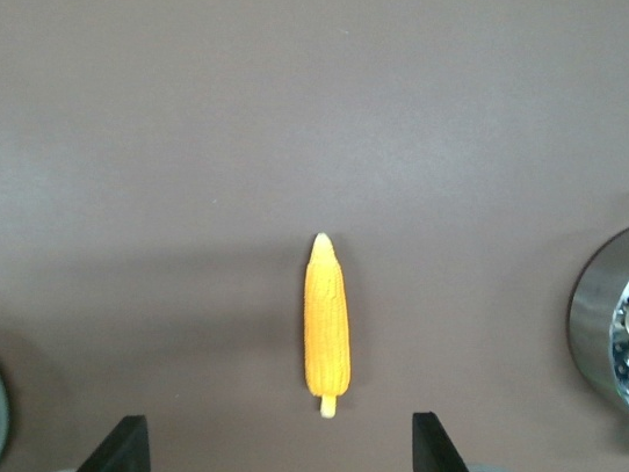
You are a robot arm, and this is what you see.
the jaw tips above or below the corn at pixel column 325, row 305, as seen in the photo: Below.
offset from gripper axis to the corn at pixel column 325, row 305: Right by 3 centimetres / down by 3 centimetres.
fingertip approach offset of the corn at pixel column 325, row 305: 32 centimetres.
